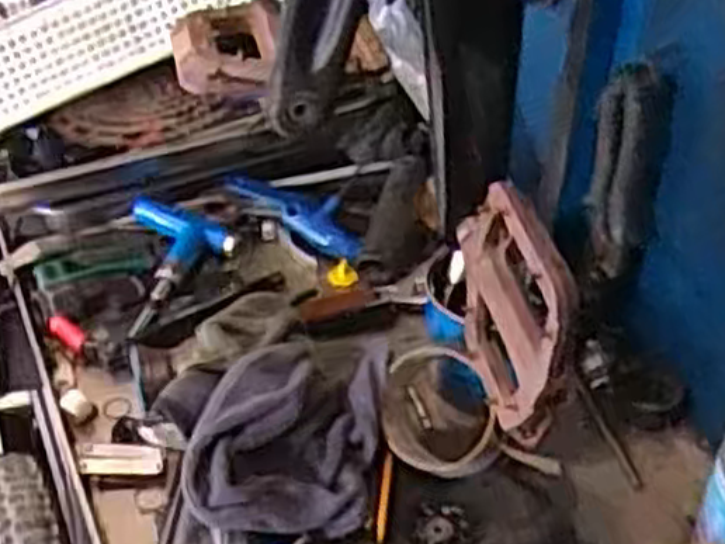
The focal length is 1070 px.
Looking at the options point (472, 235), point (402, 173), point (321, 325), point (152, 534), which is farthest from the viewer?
point (402, 173)

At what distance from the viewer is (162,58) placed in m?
0.931

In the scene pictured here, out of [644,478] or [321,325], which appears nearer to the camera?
[644,478]

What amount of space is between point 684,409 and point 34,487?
59.9 cm

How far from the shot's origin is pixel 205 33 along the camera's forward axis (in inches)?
22.22

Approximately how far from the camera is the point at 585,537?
0.723 metres

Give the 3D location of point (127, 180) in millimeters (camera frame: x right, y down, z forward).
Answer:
(-206, -80, 928)

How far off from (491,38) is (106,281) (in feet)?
1.666

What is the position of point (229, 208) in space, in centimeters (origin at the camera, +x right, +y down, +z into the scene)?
(-12.0, -5.7, 96.5)

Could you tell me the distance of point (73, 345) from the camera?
33.11 inches

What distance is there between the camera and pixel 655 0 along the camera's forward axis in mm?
725

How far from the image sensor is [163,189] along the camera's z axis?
0.953m

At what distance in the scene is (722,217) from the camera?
0.721 metres

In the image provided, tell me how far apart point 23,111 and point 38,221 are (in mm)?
109

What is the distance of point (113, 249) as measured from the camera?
0.923 m

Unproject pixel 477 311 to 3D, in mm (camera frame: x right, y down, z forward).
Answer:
(56, 20, 544)

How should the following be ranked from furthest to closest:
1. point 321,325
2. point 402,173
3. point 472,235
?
1. point 402,173
2. point 321,325
3. point 472,235

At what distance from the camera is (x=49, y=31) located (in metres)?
0.880

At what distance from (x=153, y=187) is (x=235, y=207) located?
7.5 centimetres

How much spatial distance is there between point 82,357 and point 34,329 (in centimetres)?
5.7

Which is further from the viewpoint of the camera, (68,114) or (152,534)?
(68,114)

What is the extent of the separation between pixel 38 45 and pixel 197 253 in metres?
0.220

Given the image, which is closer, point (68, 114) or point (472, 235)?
point (472, 235)
